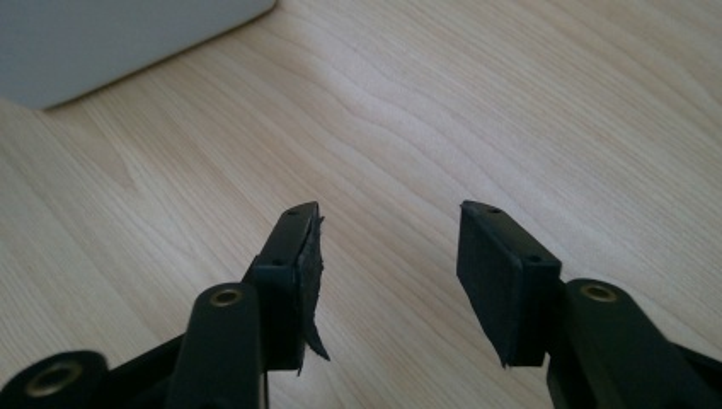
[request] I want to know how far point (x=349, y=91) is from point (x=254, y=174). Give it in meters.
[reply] 0.065 m
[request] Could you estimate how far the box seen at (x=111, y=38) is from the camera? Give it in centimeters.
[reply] Looks like 17.5 cm.
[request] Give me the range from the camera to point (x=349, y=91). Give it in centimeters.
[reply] Roughly 19.4 cm.
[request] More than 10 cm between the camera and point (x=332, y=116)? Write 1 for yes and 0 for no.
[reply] 1
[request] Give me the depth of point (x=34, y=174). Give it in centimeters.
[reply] Depth: 19.7 cm.
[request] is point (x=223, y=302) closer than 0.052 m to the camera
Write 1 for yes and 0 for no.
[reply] 0
